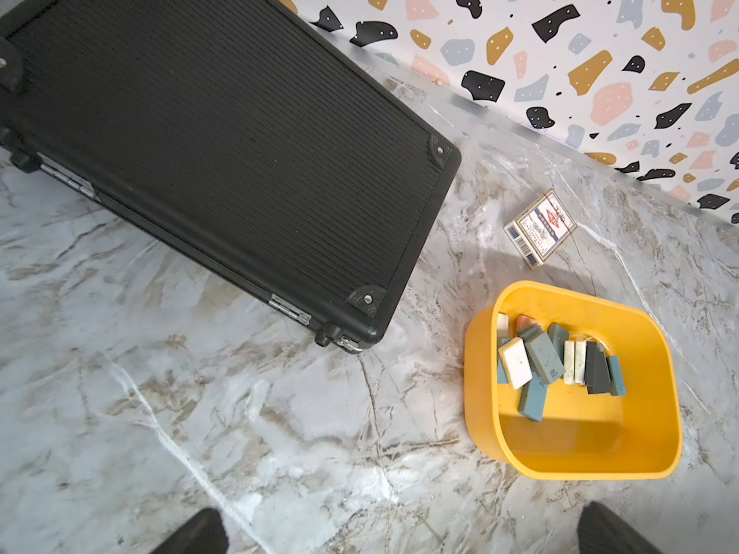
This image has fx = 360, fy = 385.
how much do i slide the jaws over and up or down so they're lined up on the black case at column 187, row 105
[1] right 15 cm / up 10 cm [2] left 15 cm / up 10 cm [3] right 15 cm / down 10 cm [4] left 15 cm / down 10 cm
2
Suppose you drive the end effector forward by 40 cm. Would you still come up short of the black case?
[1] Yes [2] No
2
